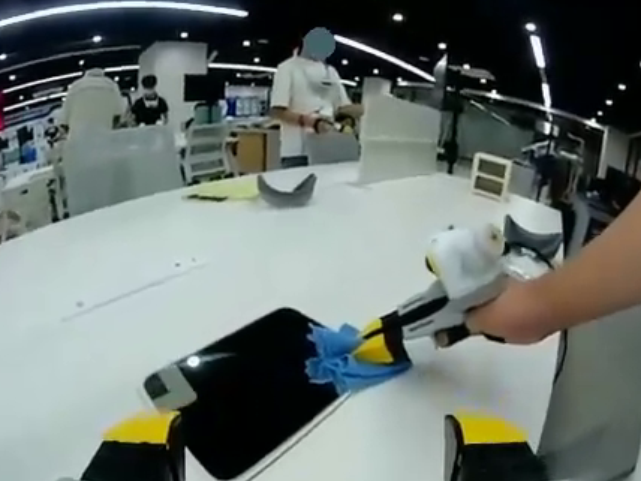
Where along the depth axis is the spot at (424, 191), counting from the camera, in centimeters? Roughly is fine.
approx. 125 cm
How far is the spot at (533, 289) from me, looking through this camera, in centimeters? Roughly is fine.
approx. 26 cm
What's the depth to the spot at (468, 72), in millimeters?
approx. 4964 mm
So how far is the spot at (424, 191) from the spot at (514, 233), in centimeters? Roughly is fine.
approx. 56 cm
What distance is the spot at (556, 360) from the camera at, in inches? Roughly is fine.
approx. 14 in
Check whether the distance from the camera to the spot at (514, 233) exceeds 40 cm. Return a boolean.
true
